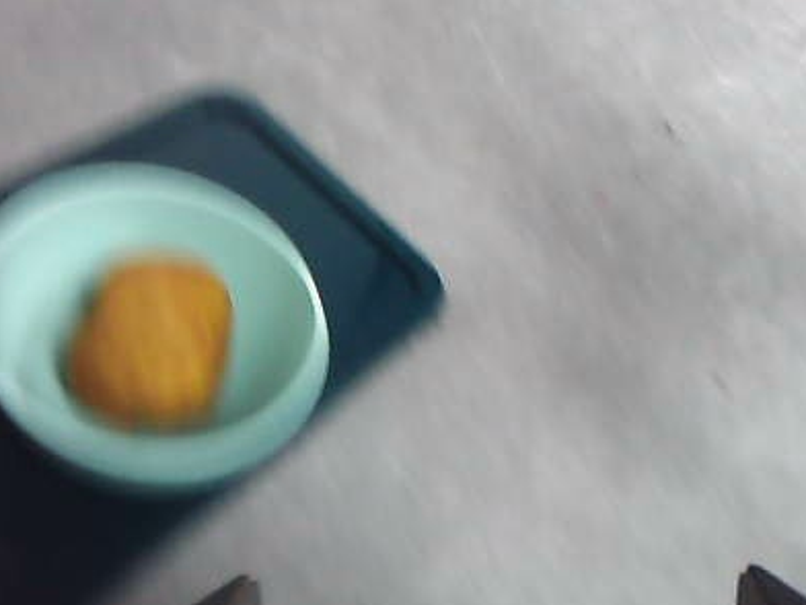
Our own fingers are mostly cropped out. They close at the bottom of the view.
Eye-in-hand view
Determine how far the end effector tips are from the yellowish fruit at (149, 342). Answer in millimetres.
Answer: 260 millimetres.
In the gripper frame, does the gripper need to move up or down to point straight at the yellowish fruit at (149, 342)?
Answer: Down.
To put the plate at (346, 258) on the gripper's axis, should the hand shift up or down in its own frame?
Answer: Down.
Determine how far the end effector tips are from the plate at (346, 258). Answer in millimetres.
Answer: 357 millimetres.
